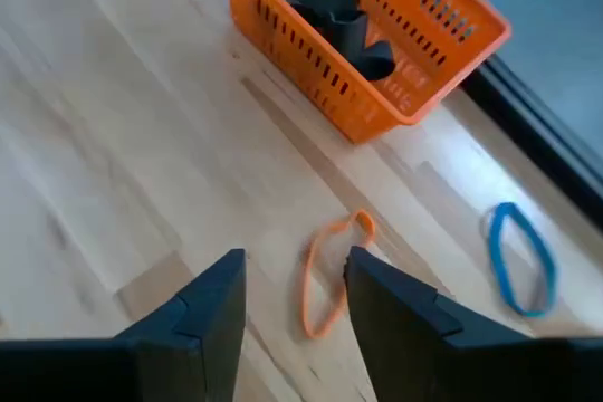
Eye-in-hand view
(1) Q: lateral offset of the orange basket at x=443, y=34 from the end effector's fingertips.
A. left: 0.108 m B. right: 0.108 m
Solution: B
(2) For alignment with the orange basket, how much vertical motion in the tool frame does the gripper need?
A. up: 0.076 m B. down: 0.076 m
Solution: A
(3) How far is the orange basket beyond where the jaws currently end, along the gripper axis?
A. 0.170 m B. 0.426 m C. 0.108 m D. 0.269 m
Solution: A
